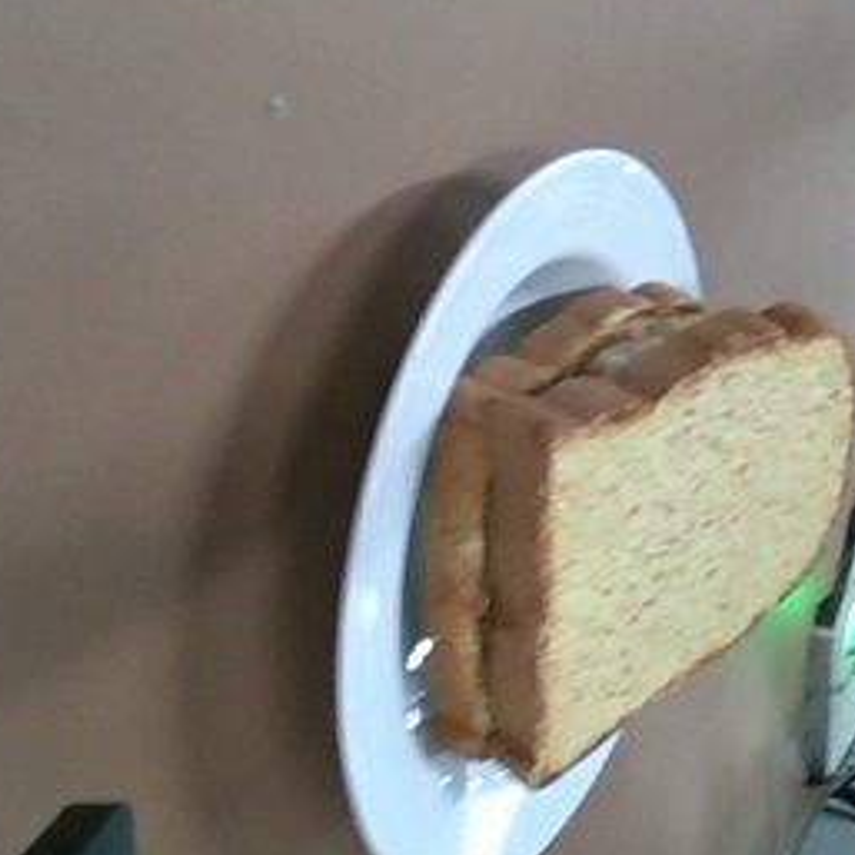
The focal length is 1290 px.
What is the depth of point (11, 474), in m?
0.235
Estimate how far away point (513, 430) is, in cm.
30.7
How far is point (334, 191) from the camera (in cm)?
30.7
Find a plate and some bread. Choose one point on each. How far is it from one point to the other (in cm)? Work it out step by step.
Plate: at (450, 826), depth ≈ 35.5 cm
Bread: at (660, 444), depth ≈ 33.7 cm
Difference in the image plane ≈ 12.0 cm
Depth difference = 35.5 - 33.7 = 1.8 cm
Total distance = sqrt(difference in the image plane^2 + depth difference^2) = sqrt(12.0^2 + 1.8^2) = 12.1 cm
